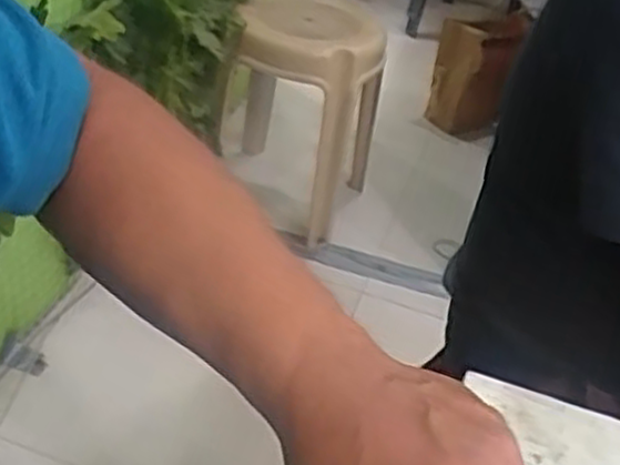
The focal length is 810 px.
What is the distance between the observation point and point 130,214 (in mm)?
411

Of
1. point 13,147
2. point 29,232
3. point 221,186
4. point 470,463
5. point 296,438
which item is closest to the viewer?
point 470,463

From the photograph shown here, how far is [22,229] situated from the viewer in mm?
1388

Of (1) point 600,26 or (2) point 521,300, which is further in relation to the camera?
(2) point 521,300

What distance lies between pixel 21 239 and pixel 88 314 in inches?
10.09

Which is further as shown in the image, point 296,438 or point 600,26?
point 600,26

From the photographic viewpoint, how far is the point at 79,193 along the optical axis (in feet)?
1.415

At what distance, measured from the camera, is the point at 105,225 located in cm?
42.4

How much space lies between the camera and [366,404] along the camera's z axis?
0.335 m

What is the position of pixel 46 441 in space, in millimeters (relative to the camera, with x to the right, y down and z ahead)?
(-429, 339, 1324)

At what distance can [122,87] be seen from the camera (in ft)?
1.475

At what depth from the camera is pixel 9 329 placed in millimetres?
1474

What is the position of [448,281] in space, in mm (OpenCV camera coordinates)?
(133, 47, 778)

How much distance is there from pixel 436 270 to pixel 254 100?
0.648m

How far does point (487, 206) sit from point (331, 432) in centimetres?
41.9

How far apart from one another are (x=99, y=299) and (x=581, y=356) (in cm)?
114.2

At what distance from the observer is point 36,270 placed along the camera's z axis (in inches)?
58.03

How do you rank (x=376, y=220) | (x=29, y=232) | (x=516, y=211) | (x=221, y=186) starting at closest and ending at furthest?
(x=221, y=186) → (x=516, y=211) → (x=29, y=232) → (x=376, y=220)

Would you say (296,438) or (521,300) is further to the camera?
(521,300)

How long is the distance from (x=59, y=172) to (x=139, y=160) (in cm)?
4.2

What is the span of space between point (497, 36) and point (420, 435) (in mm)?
2151

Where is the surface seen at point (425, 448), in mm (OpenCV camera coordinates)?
(44, 83, 312)

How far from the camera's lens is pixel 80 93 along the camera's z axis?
422 mm
